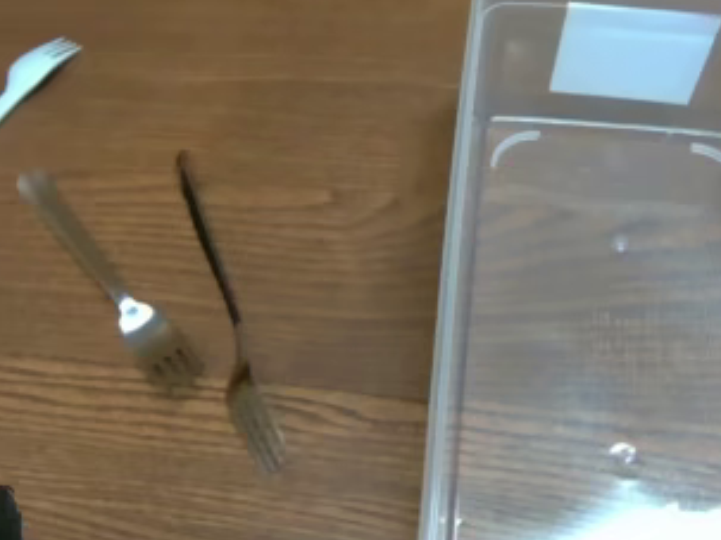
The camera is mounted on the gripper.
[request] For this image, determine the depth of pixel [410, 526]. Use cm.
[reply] Seen from the camera, pixel [410, 526] lies at a depth of 34.7 centimetres.
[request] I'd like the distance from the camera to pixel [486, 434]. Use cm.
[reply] Judging by eye, pixel [486, 434] is 36.8 centimetres from the camera.
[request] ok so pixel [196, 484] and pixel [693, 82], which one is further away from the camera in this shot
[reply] Of pixel [196, 484] and pixel [693, 82], the one with the larger depth is pixel [693, 82].
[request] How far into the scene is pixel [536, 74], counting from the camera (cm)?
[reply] The distance between the lens and pixel [536, 74] is 43.5 centimetres.
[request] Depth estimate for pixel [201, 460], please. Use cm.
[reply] The camera depth at pixel [201, 460] is 36.9 centimetres.
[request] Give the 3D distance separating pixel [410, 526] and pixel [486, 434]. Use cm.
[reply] Measured point to point, pixel [410, 526] and pixel [486, 434] are 5.6 centimetres apart.
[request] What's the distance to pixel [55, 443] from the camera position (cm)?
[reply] Pixel [55, 443] appears at a camera distance of 37.9 centimetres.
